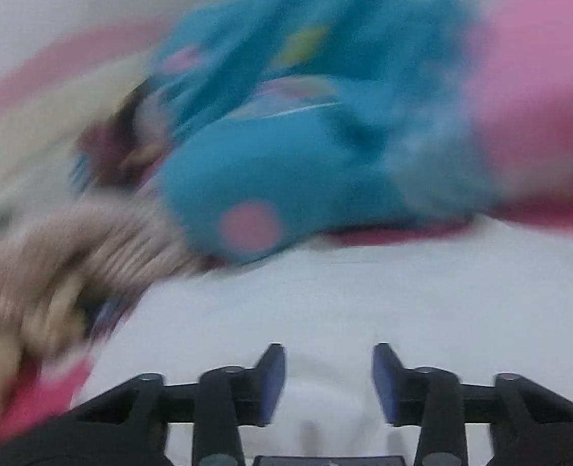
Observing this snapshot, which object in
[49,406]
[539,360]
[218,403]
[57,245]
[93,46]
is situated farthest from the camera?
[93,46]

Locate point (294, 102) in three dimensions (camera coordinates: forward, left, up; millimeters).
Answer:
(382, -6, 135)

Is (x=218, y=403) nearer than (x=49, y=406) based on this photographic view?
Yes

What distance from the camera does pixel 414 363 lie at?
216mm

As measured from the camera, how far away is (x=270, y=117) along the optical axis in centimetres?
37.3

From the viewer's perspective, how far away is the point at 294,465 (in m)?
0.056

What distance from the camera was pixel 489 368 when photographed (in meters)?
0.185

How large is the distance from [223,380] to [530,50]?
34.5 cm

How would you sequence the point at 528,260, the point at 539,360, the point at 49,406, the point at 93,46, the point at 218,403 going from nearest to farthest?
the point at 218,403
the point at 539,360
the point at 528,260
the point at 49,406
the point at 93,46

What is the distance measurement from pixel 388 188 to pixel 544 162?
0.138 metres

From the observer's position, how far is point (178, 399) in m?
0.082

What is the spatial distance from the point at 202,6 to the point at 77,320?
0.555 meters

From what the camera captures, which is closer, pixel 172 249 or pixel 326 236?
pixel 326 236

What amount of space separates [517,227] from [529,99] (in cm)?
11.0

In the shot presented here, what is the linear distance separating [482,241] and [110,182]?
92.3 cm

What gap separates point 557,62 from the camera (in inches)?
9.10

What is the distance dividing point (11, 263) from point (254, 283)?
1.021 ft

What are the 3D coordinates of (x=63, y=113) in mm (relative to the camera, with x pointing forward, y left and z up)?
(1003, 702, 378)

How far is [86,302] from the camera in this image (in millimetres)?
446

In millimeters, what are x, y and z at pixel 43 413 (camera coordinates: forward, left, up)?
(328, 279, -191)

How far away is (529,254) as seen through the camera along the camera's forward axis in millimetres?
247

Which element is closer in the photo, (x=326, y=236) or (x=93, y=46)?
(x=326, y=236)

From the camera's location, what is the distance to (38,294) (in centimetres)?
41.3
